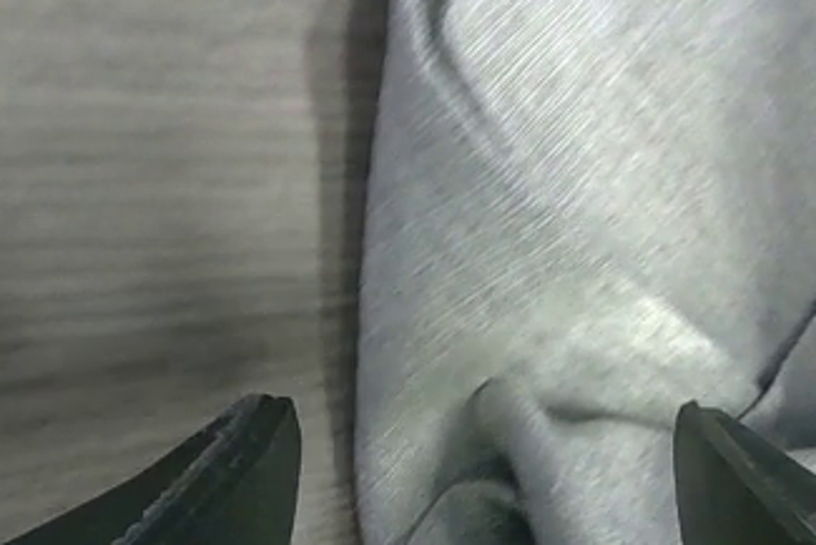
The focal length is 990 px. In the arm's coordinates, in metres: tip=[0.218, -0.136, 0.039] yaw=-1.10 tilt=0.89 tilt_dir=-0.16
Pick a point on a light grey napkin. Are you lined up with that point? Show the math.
Light grey napkin: at (724, 8)
Spot straight below the gripper: (384, 379)
Gap right in the image ≈ 0.081 m
Gap up in the image ≈ 0.067 m
Image right, in the arm's axes = (cos(yaw), sin(yaw)) = (cos(-1.10), sin(-1.10)) = (0.454, -0.891)
Image up, in the arm's axes = (-sin(yaw), cos(yaw)) = (0.891, 0.454)
Move = gap right * image right + gap up * image up = 0.081 * (0.454, -0.891) + 0.067 * (0.891, 0.454) = (0.096, -0.042) m
Goal = tip + move = (0.218, -0.136) + (0.096, -0.042) = (0.314, -0.178) m
Length of the move = sqrt(0.096^2 + (-0.042)^2) = 0.105 m
Lined up (within 0.02 m)? 0.105 >= 0.02, so no
